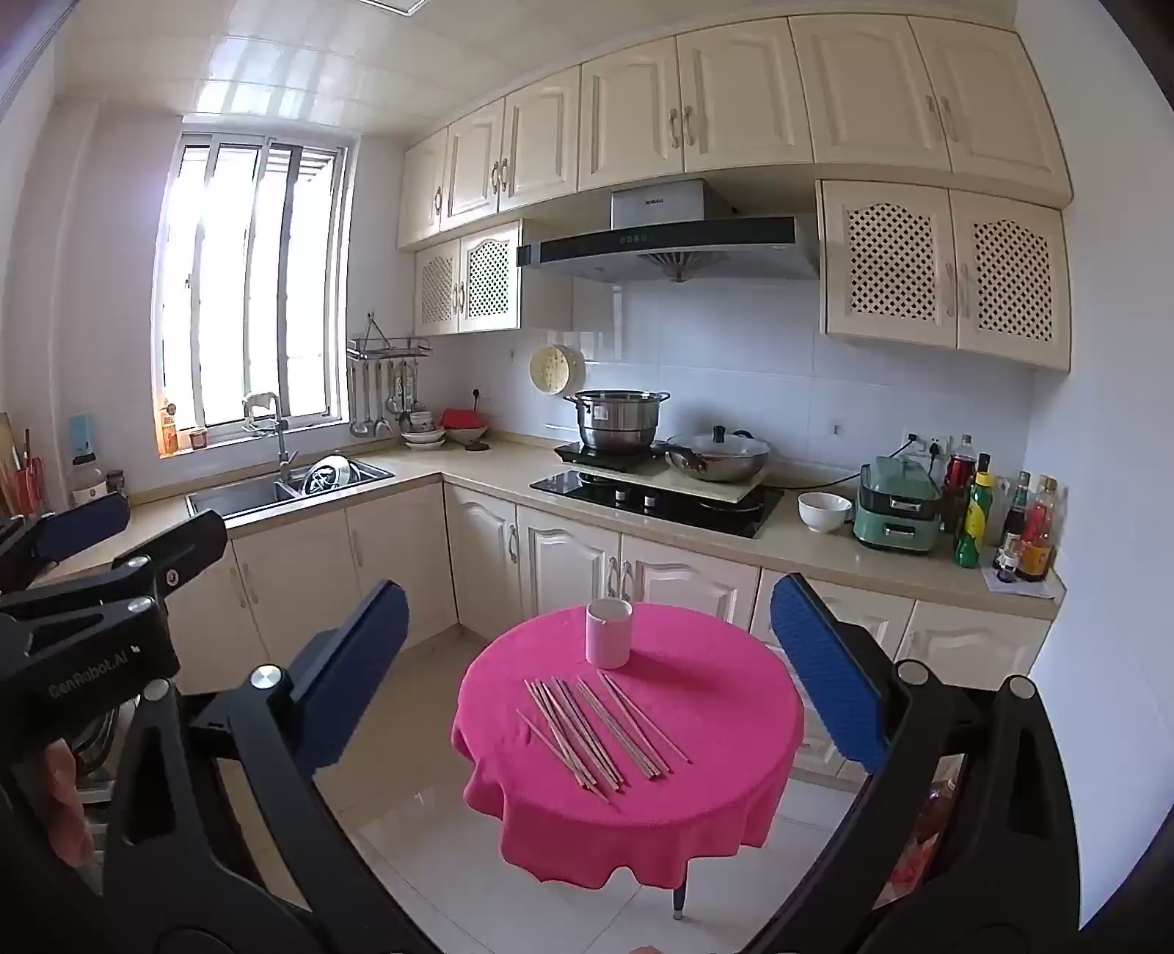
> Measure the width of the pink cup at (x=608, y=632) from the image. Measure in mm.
Looks like 80 mm.
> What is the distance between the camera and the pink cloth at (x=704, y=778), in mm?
Around 492 mm.
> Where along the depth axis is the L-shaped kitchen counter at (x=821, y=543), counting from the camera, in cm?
Maybe 105.6 cm.
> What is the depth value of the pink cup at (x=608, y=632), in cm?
It's 73.3 cm away.
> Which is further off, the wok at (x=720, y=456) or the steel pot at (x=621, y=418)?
The steel pot is farther.
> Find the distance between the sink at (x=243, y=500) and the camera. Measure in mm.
That's 1340 mm.
